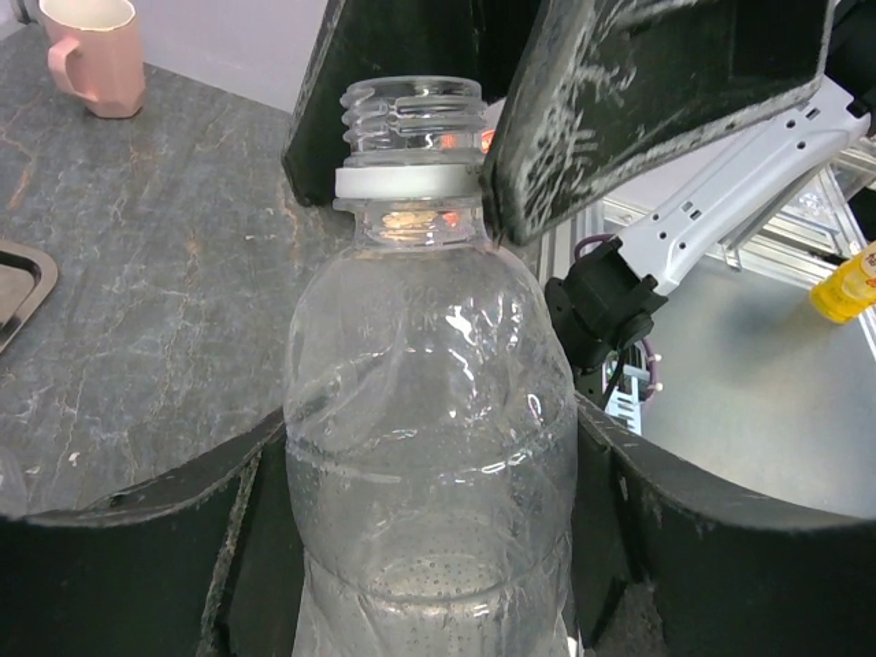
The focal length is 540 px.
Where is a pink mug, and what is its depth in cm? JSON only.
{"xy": [96, 54], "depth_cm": 54.0}
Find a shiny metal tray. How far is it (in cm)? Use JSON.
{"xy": [29, 273], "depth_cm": 47.5}
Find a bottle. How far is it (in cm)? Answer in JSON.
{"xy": [430, 411], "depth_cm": 9.3}
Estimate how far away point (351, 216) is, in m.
0.629
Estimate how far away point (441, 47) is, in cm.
13.3
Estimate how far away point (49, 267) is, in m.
0.477
